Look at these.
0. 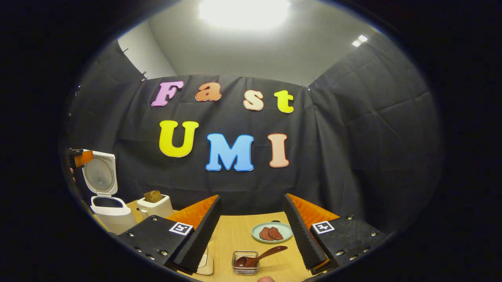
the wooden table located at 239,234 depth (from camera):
43.6 cm.
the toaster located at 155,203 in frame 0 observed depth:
38.7 cm.
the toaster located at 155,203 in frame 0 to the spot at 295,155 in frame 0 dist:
98.4 cm.
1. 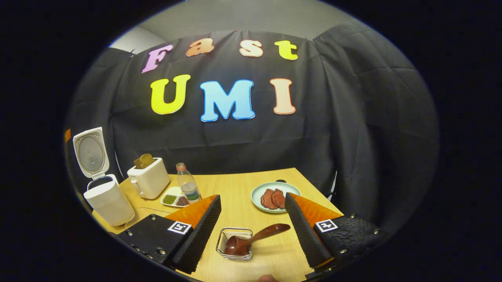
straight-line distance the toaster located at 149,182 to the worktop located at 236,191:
39.0 cm.
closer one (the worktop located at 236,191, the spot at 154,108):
The worktop located at 236,191.
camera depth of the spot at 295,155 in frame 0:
93.2 cm.
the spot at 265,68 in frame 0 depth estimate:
194.7 cm.
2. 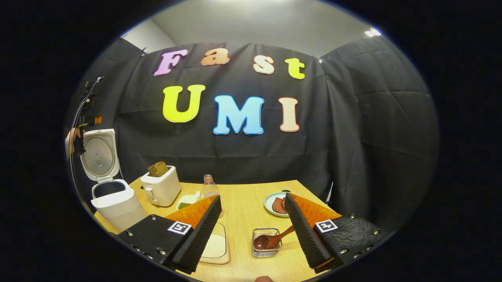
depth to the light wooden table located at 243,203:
51.5 cm.
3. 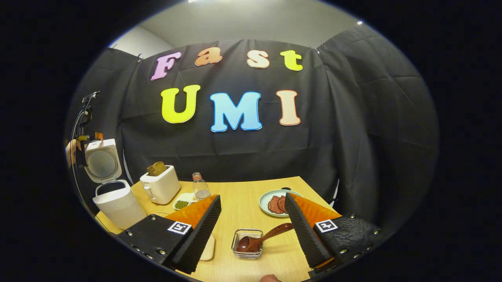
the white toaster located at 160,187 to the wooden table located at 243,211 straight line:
38.0 cm.
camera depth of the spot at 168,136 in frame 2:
72.4 cm.
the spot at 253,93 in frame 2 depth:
80.5 cm.
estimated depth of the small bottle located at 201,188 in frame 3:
38.4 cm.
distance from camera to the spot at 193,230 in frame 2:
6.5 cm.
